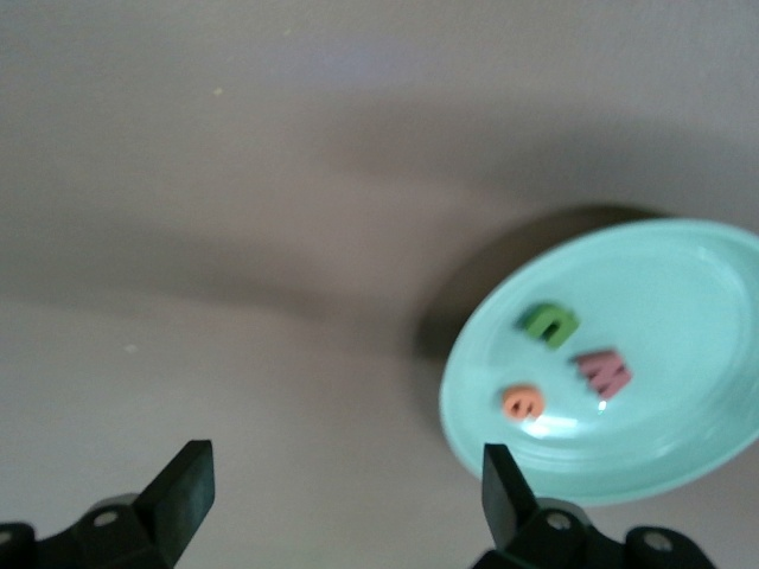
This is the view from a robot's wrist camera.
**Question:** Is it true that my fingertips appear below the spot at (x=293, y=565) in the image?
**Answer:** No.

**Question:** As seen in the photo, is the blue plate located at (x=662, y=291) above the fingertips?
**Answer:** Yes.

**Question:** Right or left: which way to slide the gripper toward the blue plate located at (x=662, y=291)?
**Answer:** Aligning the TCP with the blue plate located at (x=662, y=291) requires a shift to the right.

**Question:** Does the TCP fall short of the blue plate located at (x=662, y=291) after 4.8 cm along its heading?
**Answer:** Yes.

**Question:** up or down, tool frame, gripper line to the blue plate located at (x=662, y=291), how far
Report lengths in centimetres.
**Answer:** On the wrist cam picture, the blue plate located at (x=662, y=291) is away from where the fingers aim, vertically, by 4.8 cm up.

